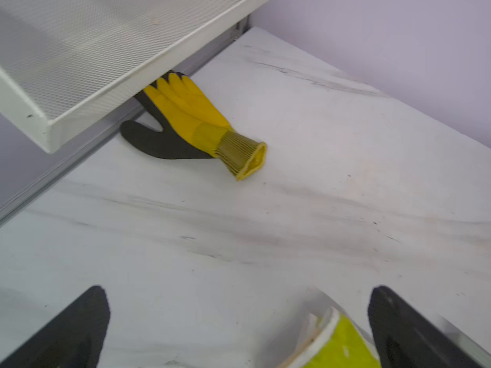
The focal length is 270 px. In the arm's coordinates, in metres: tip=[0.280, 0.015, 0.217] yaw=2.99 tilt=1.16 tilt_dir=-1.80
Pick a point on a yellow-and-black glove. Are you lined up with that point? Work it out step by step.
Yellow-and-black glove: pixel (193, 118)
Spot straight below the gripper: (210, 350)
Error right in the picture ≈ -0.046 m
Error up in the picture ≈ 0.248 m
Picture right, in the arm's axes = (cos(yaw), sin(yaw)) = (cos(2.99), sin(2.99)) = (-0.989, 0.151)
Picture up, in the arm's axes = (-sin(yaw), cos(yaw)) = (-0.151, -0.989)
Move = error right * picture right + error up * picture up = -0.046 * (-0.989, 0.151) + 0.248 * (-0.151, -0.989) = (0.008, -0.252) m
Target = tip + move = (0.280, 0.015) + (0.008, -0.252) = (0.288, -0.237) m
Distance to move = sqrt(0.008^2 + (-0.252)^2) = 0.252 m
Lined up (within 0.02 m)? 0.252 >= 0.02, so no
